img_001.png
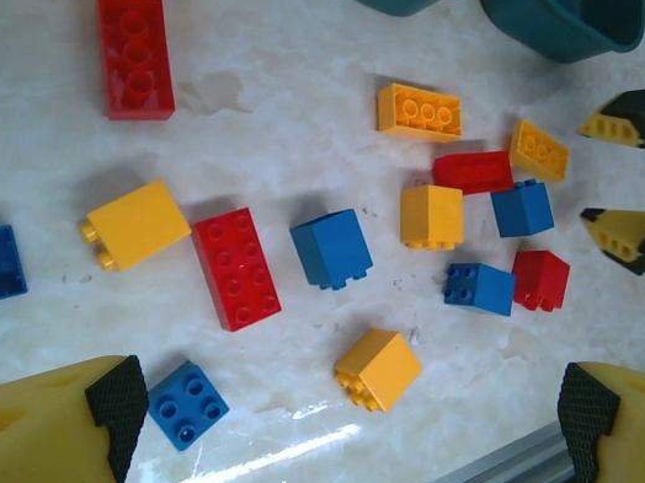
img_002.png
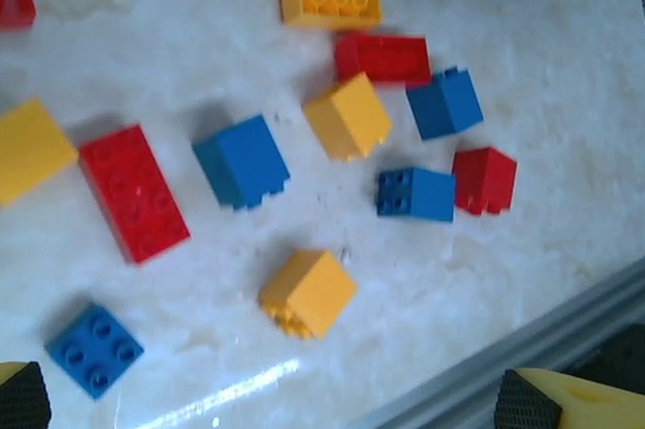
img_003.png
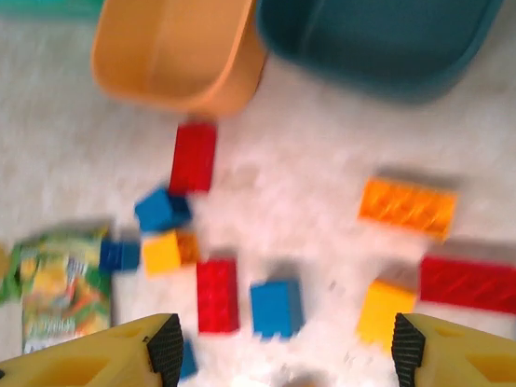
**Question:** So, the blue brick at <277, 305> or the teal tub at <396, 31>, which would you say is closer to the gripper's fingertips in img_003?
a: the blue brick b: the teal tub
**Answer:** a

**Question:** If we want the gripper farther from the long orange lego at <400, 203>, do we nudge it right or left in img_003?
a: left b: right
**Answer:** a

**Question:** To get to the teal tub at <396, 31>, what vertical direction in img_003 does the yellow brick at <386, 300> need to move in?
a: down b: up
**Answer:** b

